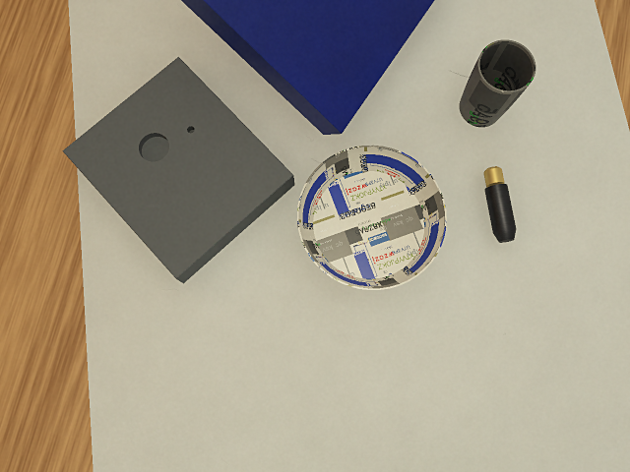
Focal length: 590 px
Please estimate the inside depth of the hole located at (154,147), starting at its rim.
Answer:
0.7 centimeters.
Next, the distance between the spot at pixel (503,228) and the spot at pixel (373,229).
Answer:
8.8 centimeters.
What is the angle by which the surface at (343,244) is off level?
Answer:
0 degrees.
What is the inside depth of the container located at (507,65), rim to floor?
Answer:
5.7 centimeters.
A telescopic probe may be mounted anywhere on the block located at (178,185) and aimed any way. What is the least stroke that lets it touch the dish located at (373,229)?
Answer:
1.1 centimeters.
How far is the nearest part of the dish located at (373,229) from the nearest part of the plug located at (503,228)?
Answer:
3.7 centimeters.
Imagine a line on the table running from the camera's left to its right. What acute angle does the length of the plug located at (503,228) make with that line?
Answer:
83 degrees.
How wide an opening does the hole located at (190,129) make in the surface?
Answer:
0.5 centimeters.
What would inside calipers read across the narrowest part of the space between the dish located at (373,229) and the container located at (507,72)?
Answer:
5.6 centimeters.
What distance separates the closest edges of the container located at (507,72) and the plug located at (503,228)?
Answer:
3.4 centimeters.
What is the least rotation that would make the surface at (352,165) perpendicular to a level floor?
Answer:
27 degrees.
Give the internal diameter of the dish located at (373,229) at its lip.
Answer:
9.7 centimeters.
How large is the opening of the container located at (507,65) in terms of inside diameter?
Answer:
3.4 centimeters.
